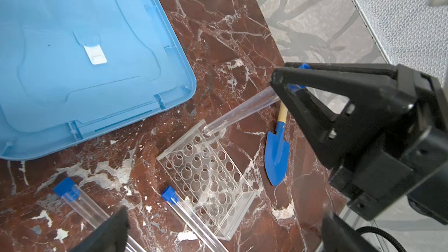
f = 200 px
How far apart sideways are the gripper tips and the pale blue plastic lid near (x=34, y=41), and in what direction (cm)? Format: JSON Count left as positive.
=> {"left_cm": 21.4}
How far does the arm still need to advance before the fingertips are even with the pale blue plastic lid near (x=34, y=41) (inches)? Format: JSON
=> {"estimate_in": 7.0}
